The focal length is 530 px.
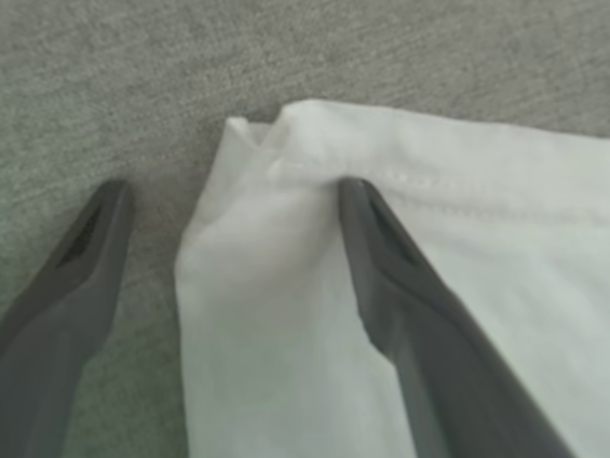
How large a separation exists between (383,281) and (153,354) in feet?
0.185

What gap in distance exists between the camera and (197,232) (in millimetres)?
108

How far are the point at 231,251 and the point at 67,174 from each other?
0.122ft

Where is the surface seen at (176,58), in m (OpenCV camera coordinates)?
(-0.026, -0.035, 0.102)

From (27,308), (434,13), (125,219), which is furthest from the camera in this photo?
(434,13)

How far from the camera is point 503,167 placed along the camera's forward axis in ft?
0.409

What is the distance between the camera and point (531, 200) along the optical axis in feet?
0.415

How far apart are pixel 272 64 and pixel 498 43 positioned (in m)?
0.052

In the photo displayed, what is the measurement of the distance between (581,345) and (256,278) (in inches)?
3.17

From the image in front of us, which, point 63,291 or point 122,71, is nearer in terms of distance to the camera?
point 63,291

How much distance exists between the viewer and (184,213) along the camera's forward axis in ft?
0.357

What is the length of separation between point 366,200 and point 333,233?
1.6cm

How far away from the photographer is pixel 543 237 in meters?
0.129

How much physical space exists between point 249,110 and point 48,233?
0.049 meters

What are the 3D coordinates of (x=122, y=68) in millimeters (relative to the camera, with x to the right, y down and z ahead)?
(-36, -32, 99)

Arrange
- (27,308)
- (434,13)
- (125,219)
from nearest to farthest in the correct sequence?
1. (27,308)
2. (125,219)
3. (434,13)

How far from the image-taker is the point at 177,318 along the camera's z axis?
0.115 meters

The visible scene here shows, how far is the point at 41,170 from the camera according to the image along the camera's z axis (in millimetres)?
99

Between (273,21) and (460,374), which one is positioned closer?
(460,374)

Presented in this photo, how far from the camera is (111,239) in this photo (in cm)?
8.7

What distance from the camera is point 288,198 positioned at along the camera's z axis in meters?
0.111

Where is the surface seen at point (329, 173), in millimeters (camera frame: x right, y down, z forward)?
(5, -12, 112)

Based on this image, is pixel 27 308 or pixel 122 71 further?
pixel 122 71
